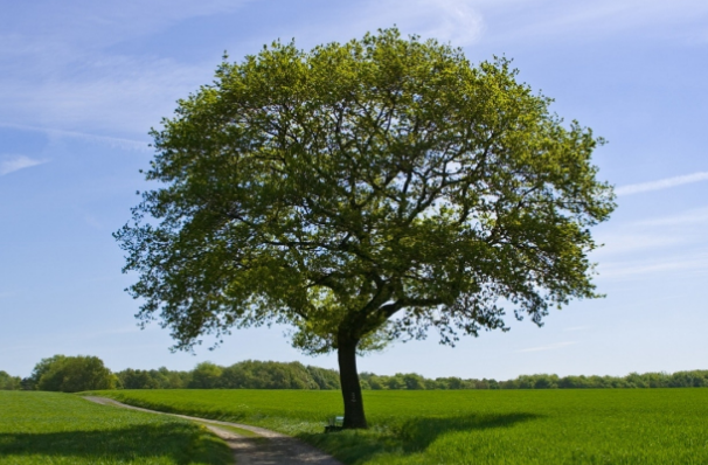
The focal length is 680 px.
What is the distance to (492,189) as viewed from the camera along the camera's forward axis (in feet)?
104

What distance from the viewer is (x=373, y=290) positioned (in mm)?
34438

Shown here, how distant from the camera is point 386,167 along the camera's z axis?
30.8 metres

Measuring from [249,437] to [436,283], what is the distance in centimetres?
1304

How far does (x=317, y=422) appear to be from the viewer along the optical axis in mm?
42531

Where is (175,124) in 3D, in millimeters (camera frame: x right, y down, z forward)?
(-8902, -5400, 34000)

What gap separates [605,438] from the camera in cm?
2381

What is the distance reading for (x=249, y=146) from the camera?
32594 millimetres

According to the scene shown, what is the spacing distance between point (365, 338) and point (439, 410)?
1439 centimetres

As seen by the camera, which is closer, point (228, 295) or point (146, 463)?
point (146, 463)

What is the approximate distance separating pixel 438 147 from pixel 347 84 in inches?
199

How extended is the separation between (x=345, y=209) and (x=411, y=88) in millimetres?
6860

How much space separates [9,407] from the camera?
69.4 metres

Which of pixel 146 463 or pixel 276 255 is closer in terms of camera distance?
pixel 146 463

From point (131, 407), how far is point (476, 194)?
2349 inches

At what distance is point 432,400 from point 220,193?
51099 mm

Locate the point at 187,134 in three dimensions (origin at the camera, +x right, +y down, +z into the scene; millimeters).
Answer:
(-7875, -4614, 32188)

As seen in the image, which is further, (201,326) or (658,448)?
(201,326)

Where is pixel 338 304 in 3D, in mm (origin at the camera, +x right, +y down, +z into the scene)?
(-844, 3844, 36406)

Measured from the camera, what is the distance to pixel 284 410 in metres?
54.2

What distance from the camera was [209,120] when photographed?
32.8 meters
